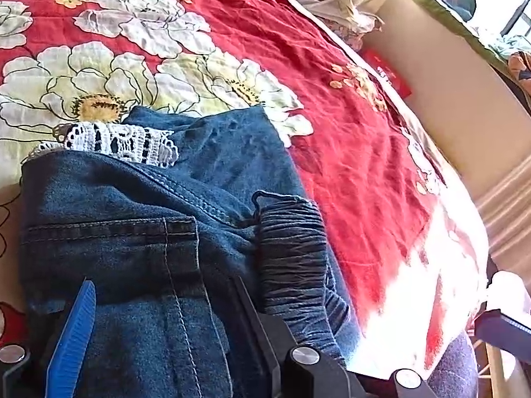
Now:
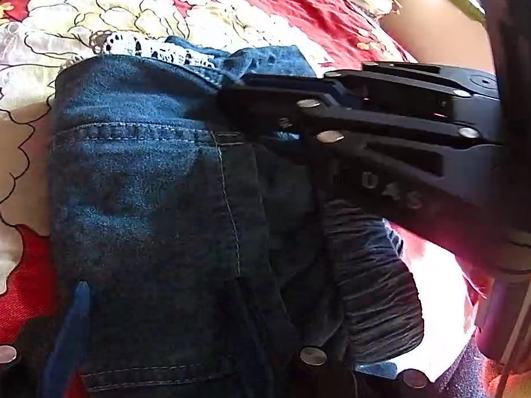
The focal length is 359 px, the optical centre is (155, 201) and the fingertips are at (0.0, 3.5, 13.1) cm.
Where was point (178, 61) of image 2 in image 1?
[137, 145]
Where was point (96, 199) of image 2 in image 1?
[61, 289]
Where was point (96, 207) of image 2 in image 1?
[62, 296]
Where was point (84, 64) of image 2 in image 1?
[43, 160]
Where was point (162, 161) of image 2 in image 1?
[114, 261]
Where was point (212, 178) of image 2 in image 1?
[159, 273]
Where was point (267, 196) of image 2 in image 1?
[210, 283]
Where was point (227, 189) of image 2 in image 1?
[173, 280]
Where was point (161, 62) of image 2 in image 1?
[114, 158]
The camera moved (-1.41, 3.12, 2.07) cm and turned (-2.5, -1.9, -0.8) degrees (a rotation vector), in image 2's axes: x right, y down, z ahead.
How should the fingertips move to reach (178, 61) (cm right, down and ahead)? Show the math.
In image 1: (137, 145)
Lens distortion: too large to triangulate
Depth ≈ 16.3 cm
Right of the camera ≈ 1.1 cm
Down from the camera ≈ -6.7 cm
From the fingertips = (right, down, depth) - fingertips = (1.1, -6.7, 16.3) - (0.0, 3.5, 13.1) = (1.1, -10.2, 3.2) cm
Between the fingers? no
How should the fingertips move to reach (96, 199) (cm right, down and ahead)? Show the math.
In image 1: (61, 289)
Lens distortion: small
With the camera's turn undone = (61, 289) rotated by (2.5, 1.9, 0.8) degrees = (73, 271)
Parallax in y = 271 - 199 = 72 px
Pixels from centre = 271 - 201 = 70 px
Depth = (focal length · move down - pixels from centre · move ahead) / parallax = (359 · 3.12 - 70 · 2.07) / 72 = (1120.08 - 144.9) / 72 = 975.18 / 72 = 13.5 cm
Right of the camera = (x - centre x) · depth / focal length = (96 - 155) · 13.5 / 359 = -2.2 cm
Down from the camera = (y - centre y) · depth / focal length = (199 - 201) · 13.5 / 359 = -0.1 cm
From the fingertips = (right, down, depth) - fingertips = (-2.2, -0.1, 13.5) - (0.0, 3.5, 13.1) = (-2.2, -3.6, 0.4) cm
Between the fingers? no
